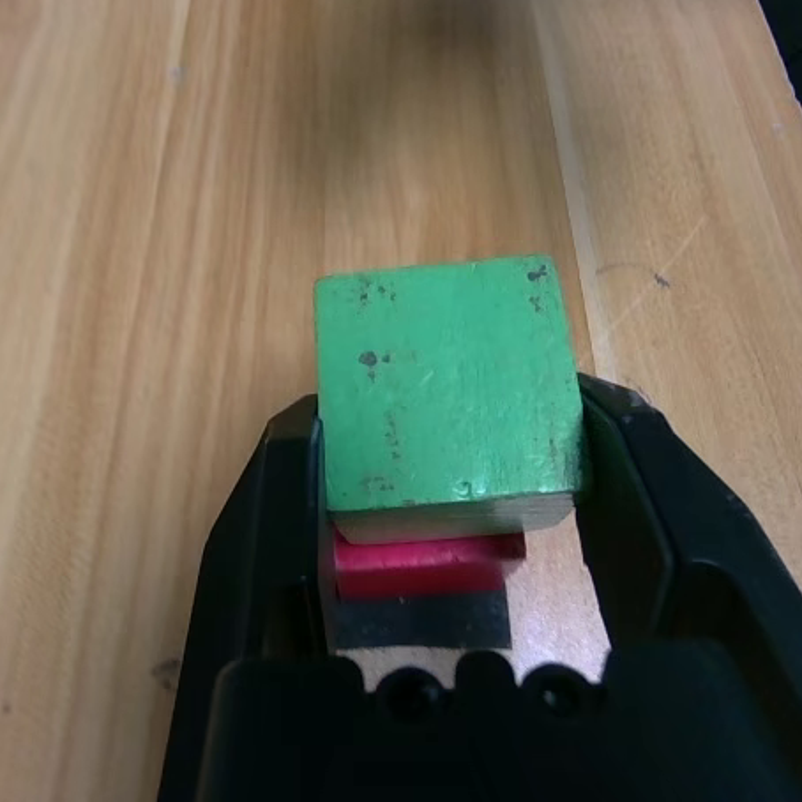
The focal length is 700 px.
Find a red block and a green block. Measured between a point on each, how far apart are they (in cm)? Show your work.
Red block: at (469, 564), depth: about 13.8 cm
Green block: at (449, 396), depth: about 11.1 cm
Offset across the image: about 3.5 cm
Depth offset = 13.8 - 11.1 = 2.7 cm
Straight-line distance = sqrt(offset across the image^2 + depth offset^2) = sqrt(3.5^2 + 2.7^2) = 4.4 cm
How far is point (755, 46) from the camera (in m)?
0.267
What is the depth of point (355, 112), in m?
0.254
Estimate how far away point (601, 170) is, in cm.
24.0
